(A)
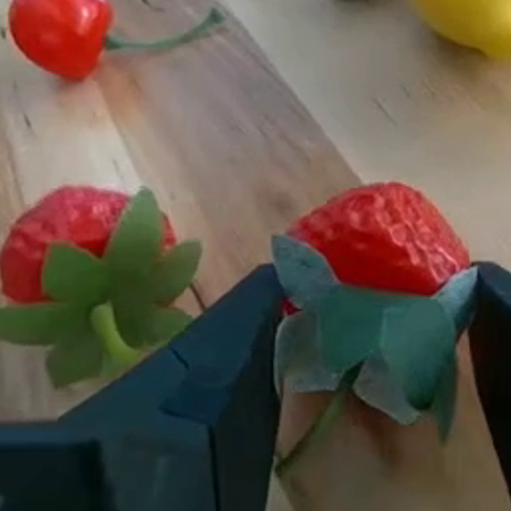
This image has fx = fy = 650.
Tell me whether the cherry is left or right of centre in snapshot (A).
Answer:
left
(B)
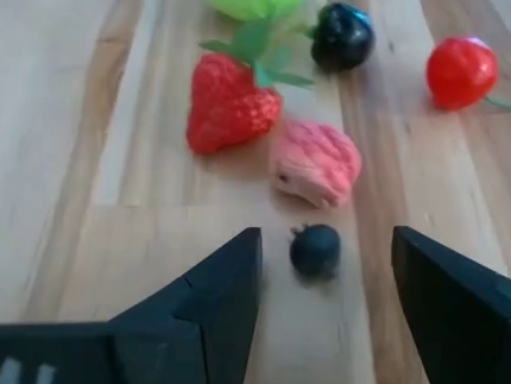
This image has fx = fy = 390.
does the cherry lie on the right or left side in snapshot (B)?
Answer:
right
